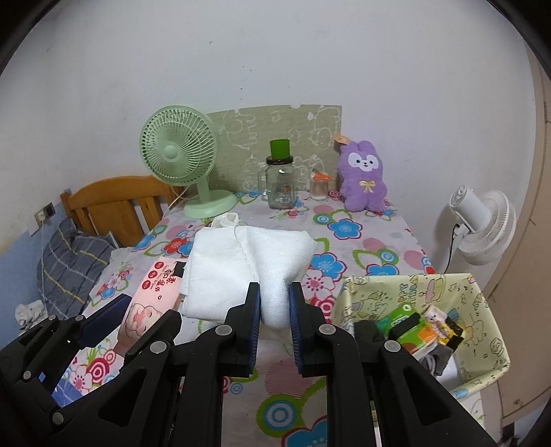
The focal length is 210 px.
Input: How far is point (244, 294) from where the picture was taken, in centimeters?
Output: 12.0 cm
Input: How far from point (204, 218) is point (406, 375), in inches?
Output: 23.1 in
